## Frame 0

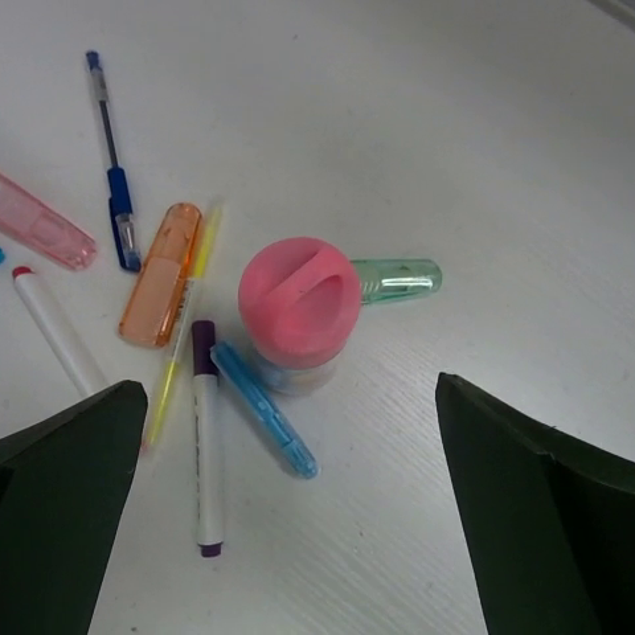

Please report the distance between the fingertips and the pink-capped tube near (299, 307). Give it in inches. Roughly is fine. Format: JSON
{"result_in": 1}
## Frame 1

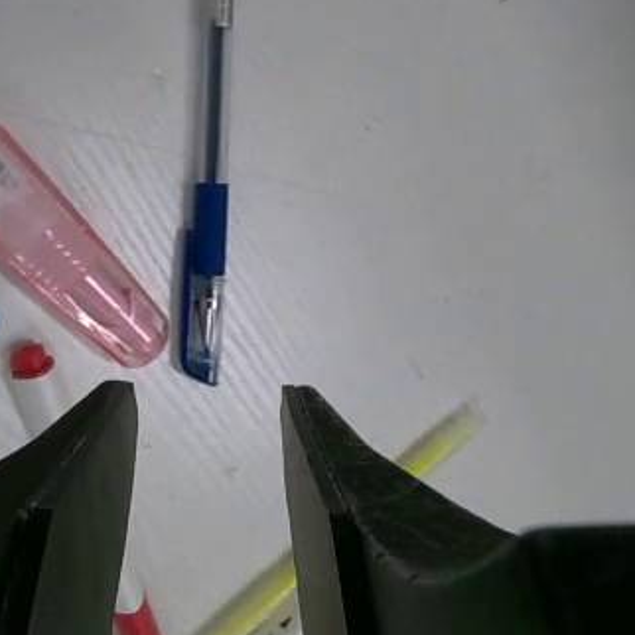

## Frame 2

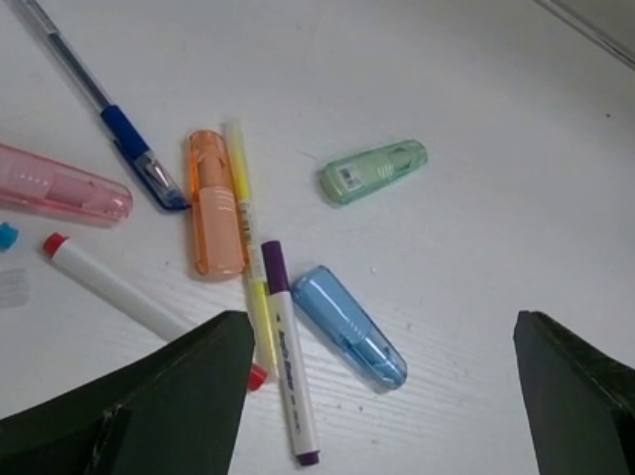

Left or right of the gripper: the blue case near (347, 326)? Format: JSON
{"result": "left"}
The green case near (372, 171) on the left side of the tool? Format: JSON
{"result": true}
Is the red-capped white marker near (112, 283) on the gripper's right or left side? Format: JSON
{"result": "left"}
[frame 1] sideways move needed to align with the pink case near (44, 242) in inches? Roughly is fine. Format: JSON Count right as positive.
{"right_in": -2}
